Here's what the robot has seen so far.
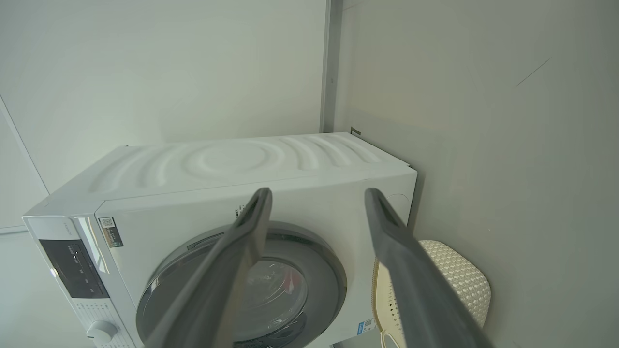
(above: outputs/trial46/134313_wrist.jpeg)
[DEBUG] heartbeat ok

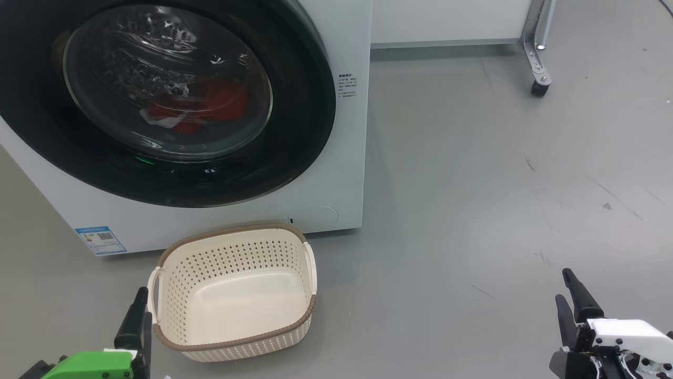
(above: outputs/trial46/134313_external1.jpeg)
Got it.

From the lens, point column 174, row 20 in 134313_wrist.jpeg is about 0.62 metres away.
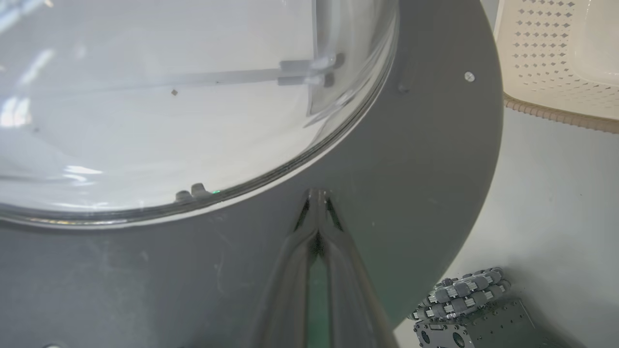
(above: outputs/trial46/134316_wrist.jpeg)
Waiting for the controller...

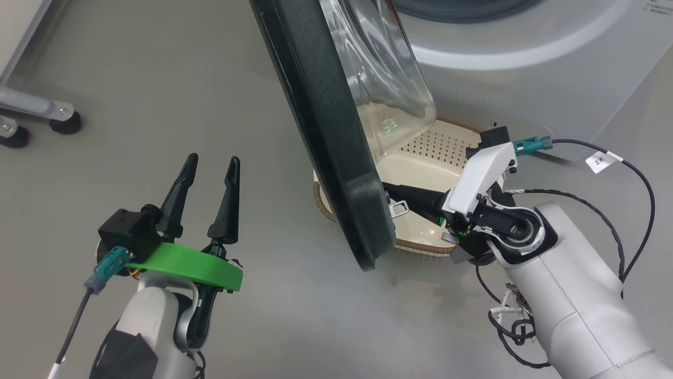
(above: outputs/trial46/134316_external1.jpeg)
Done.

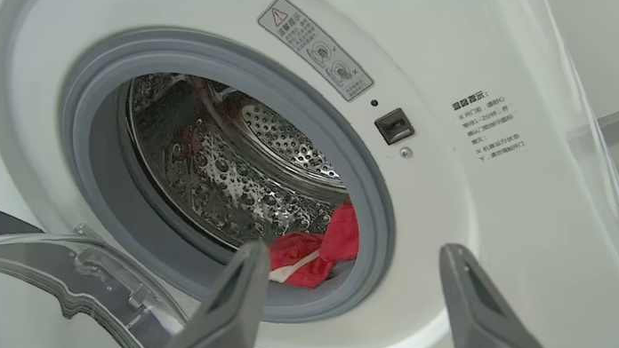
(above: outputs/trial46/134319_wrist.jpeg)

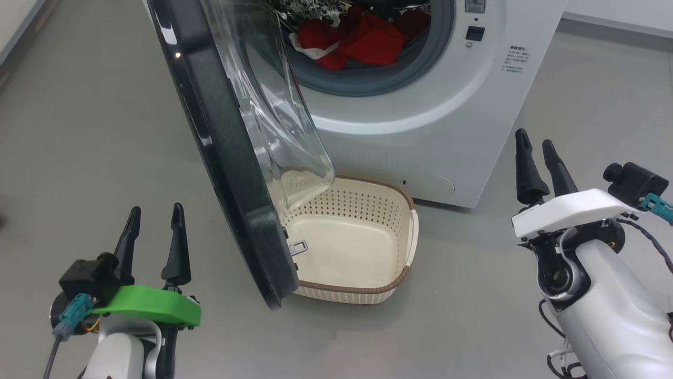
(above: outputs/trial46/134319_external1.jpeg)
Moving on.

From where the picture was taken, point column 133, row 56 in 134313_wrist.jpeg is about 0.63 metres away.
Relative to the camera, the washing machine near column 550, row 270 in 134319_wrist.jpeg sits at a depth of 0.30 metres.
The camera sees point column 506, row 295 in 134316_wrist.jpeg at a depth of 0.39 metres.
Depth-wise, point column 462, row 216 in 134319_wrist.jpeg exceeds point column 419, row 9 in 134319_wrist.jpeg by 0.08 metres.
